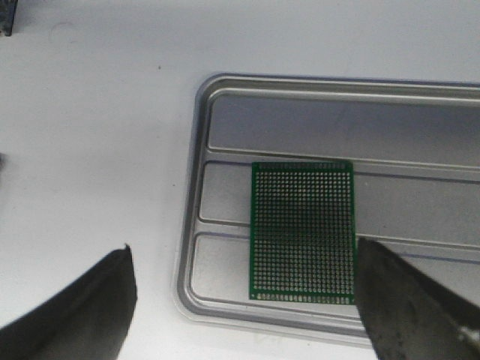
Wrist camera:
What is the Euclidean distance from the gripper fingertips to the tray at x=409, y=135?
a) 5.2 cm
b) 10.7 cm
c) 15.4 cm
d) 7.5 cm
c
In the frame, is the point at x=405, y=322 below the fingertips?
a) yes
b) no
a
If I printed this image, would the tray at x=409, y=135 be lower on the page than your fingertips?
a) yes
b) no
b
